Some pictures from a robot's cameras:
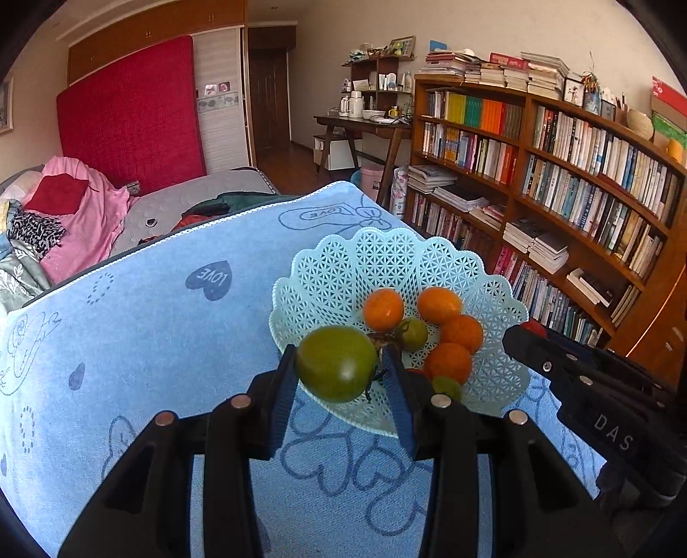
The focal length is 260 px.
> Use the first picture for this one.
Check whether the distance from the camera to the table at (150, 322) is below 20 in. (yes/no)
yes
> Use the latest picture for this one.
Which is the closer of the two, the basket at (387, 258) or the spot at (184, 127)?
the basket at (387, 258)
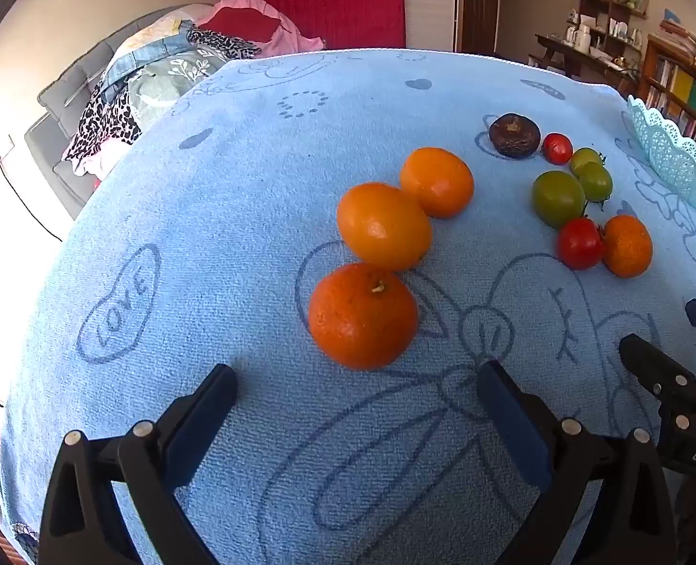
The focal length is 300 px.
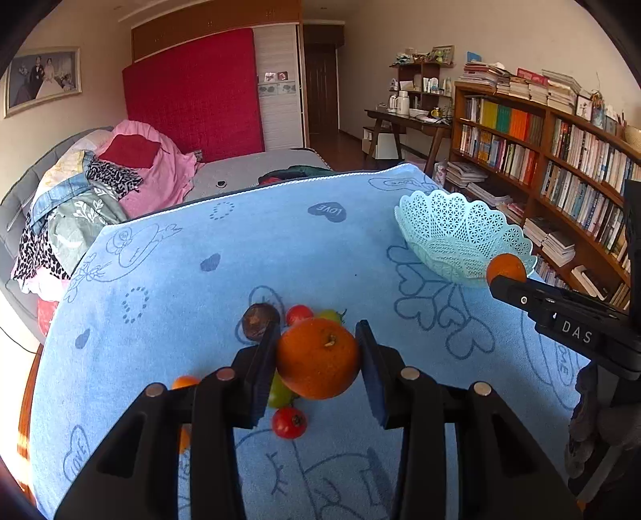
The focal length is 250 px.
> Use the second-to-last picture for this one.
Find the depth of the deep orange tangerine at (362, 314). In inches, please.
3.6 in
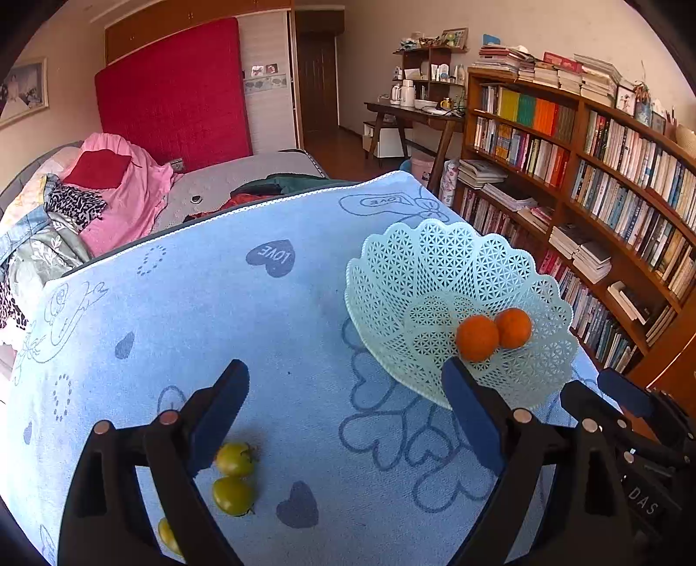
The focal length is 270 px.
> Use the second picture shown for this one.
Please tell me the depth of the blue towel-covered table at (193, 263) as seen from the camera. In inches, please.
5.6 in
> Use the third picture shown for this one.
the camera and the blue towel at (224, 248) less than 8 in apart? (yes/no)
no
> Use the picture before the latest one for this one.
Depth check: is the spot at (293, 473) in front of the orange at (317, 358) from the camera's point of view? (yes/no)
no
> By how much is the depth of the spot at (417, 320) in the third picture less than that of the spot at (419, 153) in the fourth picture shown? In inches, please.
77.8 in
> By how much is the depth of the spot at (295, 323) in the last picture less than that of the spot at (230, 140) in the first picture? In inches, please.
94.4 in
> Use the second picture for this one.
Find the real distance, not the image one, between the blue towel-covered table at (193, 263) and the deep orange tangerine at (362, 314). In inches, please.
4.1 in
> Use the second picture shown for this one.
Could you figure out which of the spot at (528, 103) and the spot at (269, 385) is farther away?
the spot at (528, 103)
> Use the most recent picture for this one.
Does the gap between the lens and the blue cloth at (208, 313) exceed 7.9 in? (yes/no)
yes
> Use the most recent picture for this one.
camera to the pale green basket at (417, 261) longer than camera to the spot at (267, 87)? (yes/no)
no
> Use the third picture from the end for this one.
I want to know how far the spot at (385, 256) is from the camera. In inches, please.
4.7 in
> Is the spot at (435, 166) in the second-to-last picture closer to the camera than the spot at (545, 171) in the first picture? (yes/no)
no
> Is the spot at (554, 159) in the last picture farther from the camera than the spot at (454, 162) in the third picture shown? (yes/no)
no
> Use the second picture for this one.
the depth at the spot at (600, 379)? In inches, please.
3.8 in
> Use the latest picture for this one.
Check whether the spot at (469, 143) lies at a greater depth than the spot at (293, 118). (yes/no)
no
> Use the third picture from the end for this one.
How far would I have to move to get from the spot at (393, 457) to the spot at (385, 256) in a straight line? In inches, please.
3.1 in
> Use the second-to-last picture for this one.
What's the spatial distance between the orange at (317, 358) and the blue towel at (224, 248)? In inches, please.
12.0 in
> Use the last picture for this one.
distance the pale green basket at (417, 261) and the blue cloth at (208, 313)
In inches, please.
9.2 in
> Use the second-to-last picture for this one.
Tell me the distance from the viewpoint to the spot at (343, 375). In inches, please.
3.7 in
